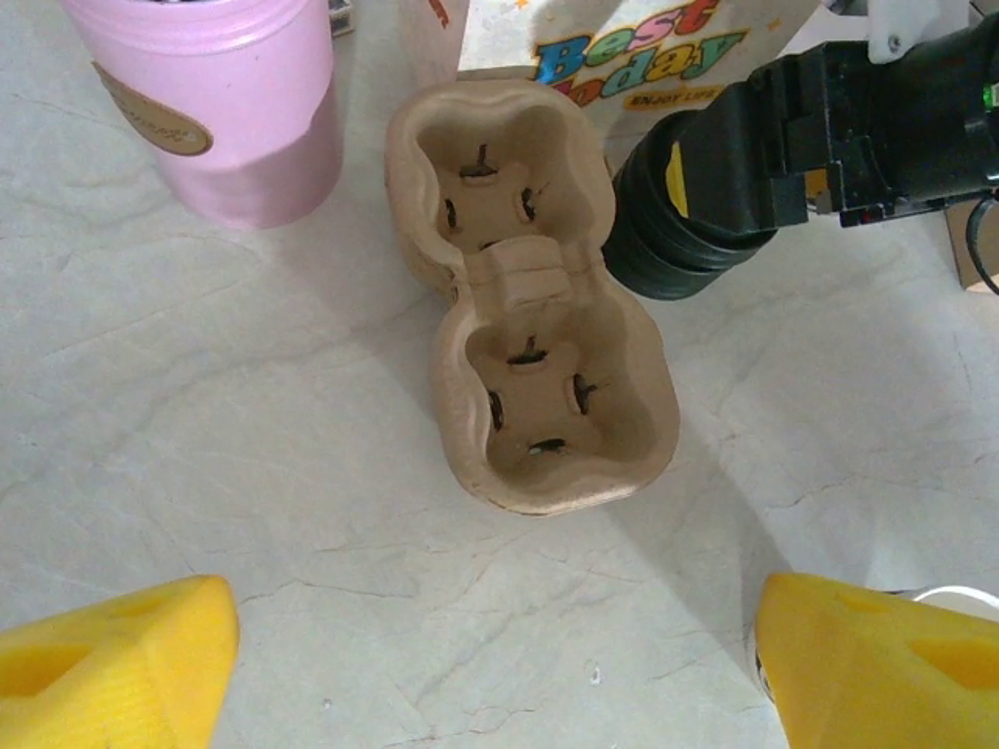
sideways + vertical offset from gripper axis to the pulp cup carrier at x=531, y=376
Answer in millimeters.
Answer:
The gripper should go 21 mm to the right and 68 mm down.
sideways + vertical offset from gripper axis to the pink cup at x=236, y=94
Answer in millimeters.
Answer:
To center the pink cup at x=236, y=94 on the tool axis, the gripper moves 106 mm to the left and 67 mm up.
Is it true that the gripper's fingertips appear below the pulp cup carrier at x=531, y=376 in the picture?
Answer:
Yes.
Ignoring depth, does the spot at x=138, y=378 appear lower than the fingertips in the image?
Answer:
No.
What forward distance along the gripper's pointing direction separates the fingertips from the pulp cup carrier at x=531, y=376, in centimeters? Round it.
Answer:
That'd be 22 cm.
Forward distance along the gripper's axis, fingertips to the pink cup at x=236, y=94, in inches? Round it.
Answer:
8 in from the fingertips.
